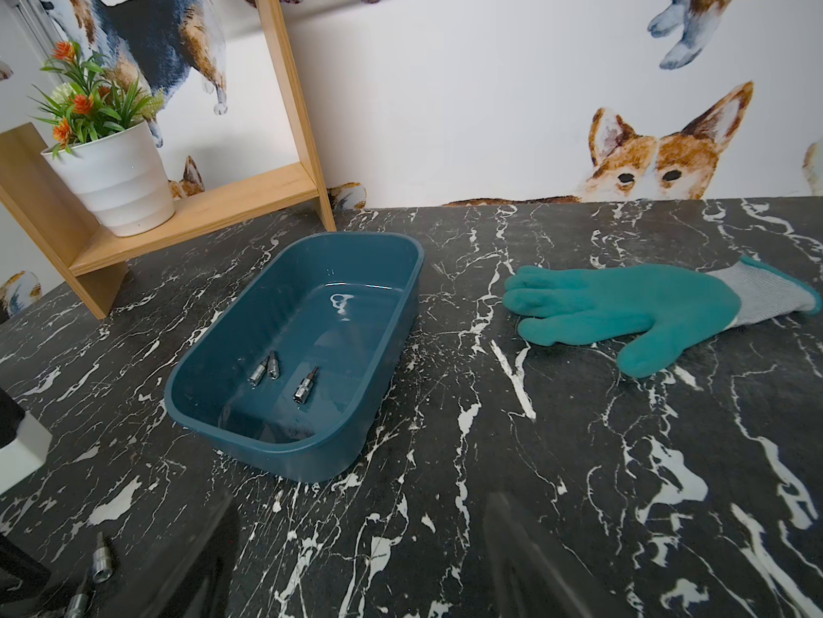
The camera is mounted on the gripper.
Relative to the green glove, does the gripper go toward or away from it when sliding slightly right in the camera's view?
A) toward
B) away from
A) toward
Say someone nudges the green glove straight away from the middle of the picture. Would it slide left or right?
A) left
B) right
B) right
